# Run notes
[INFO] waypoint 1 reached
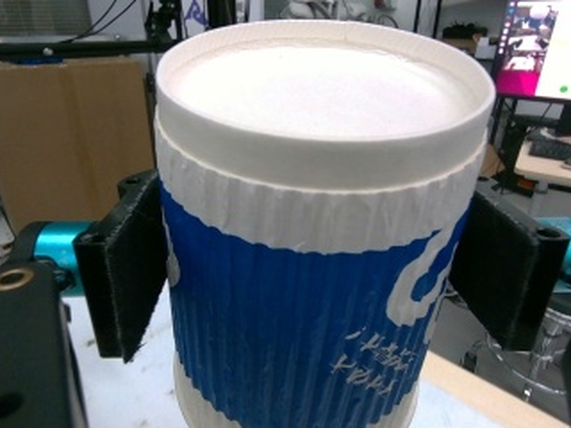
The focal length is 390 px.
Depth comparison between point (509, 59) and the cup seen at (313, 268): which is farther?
point (509, 59)

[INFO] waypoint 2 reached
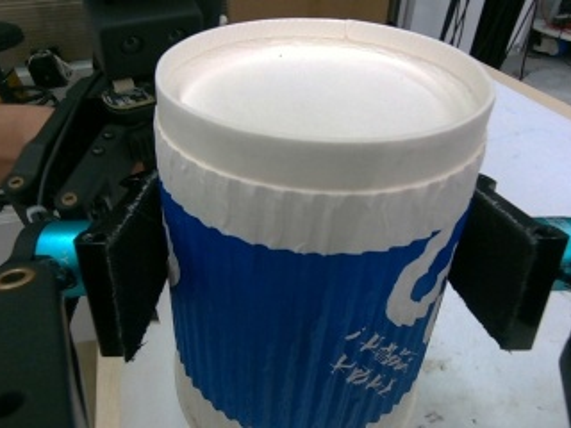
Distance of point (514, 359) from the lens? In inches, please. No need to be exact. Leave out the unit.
9

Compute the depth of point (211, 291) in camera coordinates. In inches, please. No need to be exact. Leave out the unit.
3

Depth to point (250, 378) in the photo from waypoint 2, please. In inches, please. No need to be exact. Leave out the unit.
3

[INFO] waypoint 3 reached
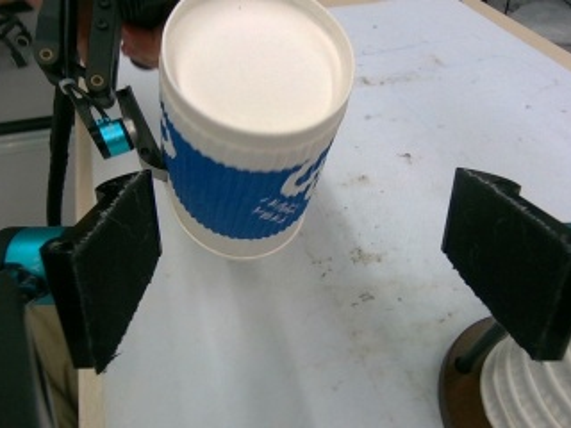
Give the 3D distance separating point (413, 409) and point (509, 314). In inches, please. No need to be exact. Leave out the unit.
6

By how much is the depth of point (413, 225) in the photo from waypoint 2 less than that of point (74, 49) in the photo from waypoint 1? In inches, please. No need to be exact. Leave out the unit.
44

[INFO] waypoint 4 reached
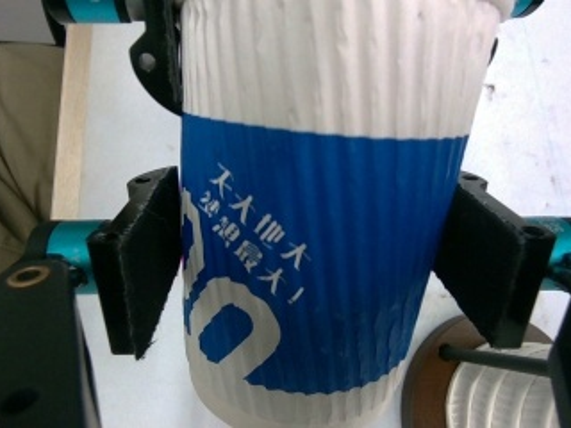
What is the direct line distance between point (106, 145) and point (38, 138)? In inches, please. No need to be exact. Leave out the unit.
5

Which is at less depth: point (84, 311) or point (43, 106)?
point (84, 311)

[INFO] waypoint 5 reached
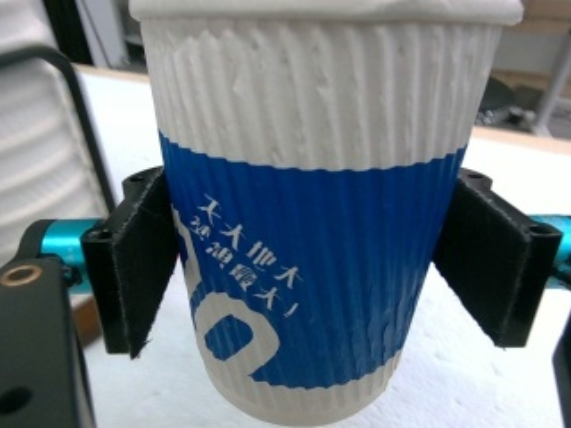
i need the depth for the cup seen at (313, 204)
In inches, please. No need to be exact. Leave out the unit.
3

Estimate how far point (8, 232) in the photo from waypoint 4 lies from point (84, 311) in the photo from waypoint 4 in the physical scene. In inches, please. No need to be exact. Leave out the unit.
5

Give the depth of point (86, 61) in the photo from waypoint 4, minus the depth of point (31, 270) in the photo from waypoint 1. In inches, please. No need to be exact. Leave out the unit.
6

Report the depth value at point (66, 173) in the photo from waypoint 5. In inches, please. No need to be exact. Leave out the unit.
6

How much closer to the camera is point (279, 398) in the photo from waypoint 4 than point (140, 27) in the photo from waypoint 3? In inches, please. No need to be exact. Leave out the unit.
4

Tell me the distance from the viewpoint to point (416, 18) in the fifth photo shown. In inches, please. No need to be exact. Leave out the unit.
2

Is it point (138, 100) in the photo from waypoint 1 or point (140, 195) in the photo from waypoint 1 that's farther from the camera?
point (138, 100) in the photo from waypoint 1

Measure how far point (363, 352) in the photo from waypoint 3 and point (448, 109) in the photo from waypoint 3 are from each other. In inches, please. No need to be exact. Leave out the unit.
10

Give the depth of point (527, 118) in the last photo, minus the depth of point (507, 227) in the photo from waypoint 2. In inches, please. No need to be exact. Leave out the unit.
60

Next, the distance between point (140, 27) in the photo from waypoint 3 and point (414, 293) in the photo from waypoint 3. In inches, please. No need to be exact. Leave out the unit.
9

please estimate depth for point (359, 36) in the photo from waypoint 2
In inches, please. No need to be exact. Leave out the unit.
4

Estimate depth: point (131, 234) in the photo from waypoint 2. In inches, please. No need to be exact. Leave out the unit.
3

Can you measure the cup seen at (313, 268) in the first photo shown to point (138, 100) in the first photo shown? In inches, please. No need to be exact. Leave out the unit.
85

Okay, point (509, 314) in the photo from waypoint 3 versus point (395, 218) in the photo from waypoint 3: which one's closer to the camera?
point (509, 314) in the photo from waypoint 3

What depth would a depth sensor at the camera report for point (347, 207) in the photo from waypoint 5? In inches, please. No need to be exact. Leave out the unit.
3

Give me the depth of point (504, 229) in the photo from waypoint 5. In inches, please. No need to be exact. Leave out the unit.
3

